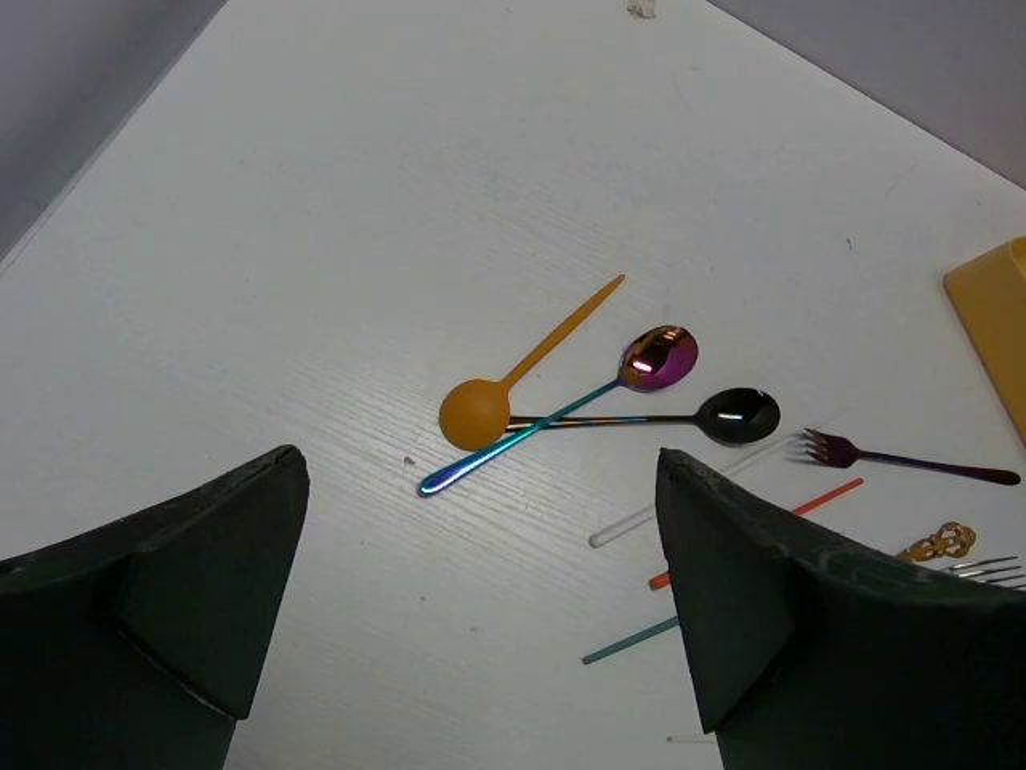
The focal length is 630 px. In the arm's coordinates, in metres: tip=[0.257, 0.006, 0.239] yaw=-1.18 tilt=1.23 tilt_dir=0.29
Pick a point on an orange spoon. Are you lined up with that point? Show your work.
Orange spoon: pixel (475, 408)
Spot straight below the gripper: (376, 546)
Offset right in the image ≈ 0.051 m
Offset up in the image ≈ 0.083 m
Image right, in the arm's axes = (cos(yaw), sin(yaw)) = (cos(-1.18), sin(-1.18)) = (0.381, -0.925)
Image up, in the arm's axes = (-sin(yaw), cos(yaw)) = (0.925, 0.381)
Move = offset right * image right + offset up * image up = 0.051 * (0.381, -0.925) + 0.083 * (0.925, 0.381) = (0.096, -0.016) m
Target = tip + move = (0.257, 0.006) + (0.096, -0.016) = (0.353, -0.010) m
Distance to move = sqrt(0.096^2 + (-0.016)^2) = 0.097 m
Lined up (within 0.02 m)? 0.097 >= 0.02, so no
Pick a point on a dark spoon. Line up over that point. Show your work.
Dark spoon: pixel (739, 416)
Spot straight below the gripper: (376, 546)
Offset right in the image ≈ 0.231 m
Offset up in the image ≈ 0.091 m
Image right, in the arm's axes = (cos(yaw), sin(yaw)) = (cos(-1.18), sin(-1.18)) = (0.381, -0.925)
Image up, in the arm's axes = (-sin(yaw), cos(yaw)) = (0.925, 0.381)
Move = offset right * image right + offset up * image up = 0.231 * (0.381, -0.925) + 0.091 * (0.925, 0.381) = (0.172, -0.179) m
Target = tip + move = (0.257, 0.006) + (0.172, -0.179) = (0.429, -0.173) m
Distance to move = sqrt(0.172^2 + (-0.179)^2) = 0.248 m
Lined up before moving (within 0.02 m)? 0.248 >= 0.02, so no
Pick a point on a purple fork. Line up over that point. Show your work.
Purple fork: pixel (824, 448)
Spot straight below the gripper: (376, 546)
Offset right in the image ≈ 0.312 m
Offset up in the image ≈ 0.078 m
Image right, in the arm's axes = (cos(yaw), sin(yaw)) = (cos(-1.18), sin(-1.18)) = (0.381, -0.925)
Image up, in the arm's axes = (-sin(yaw), cos(yaw)) = (0.925, 0.381)
Move = offset right * image right + offset up * image up = 0.312 * (0.381, -0.925) + 0.078 * (0.925, 0.381) = (0.191, -0.259) m
Target = tip + move = (0.257, 0.006) + (0.191, -0.259) = (0.448, -0.253) m
Distance to move = sqrt(0.191^2 + (-0.259)^2) = 0.322 m
Lined up before moving (within 0.02 m)? 0.322 >= 0.02, so no
